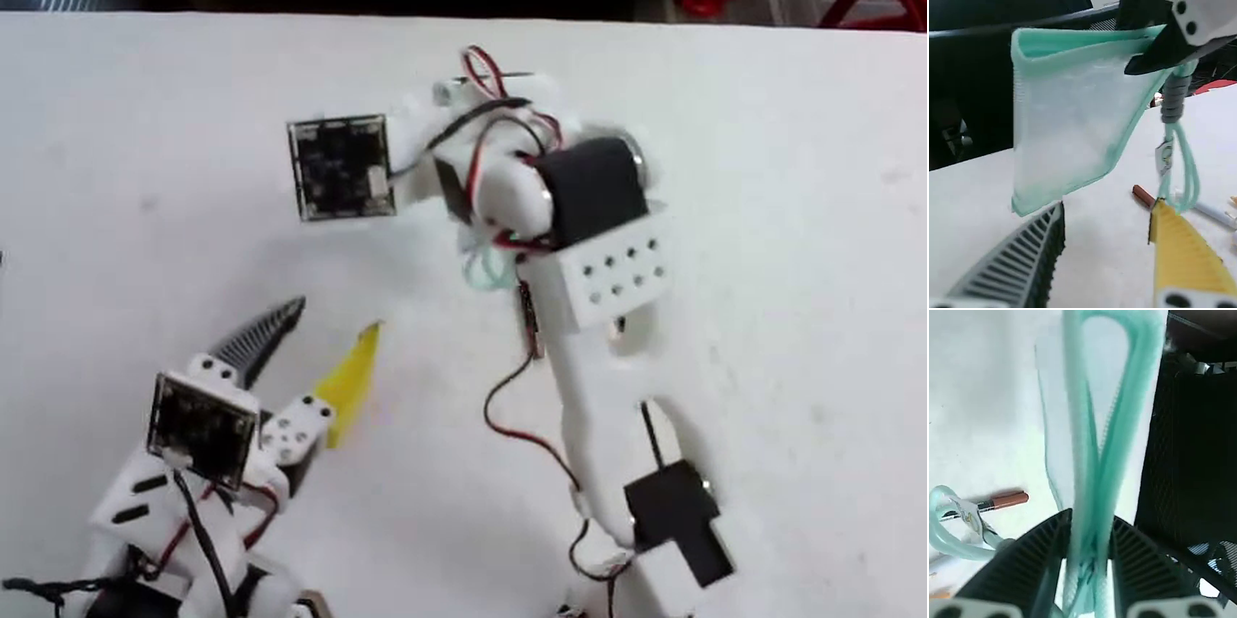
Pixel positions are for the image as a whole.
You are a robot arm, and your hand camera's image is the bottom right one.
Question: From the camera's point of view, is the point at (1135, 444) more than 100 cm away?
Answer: no

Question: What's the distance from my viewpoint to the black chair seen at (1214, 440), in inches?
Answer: It's about 23.1 in away.

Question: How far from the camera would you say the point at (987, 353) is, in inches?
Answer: Approximately 11.5 in.

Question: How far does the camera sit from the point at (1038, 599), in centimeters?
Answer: That's 8.5 cm.

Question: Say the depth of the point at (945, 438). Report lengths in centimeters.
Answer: The depth is 28.3 cm.

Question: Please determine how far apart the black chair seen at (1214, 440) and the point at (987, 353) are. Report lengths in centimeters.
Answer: Roughly 45.5 cm in a straight line.

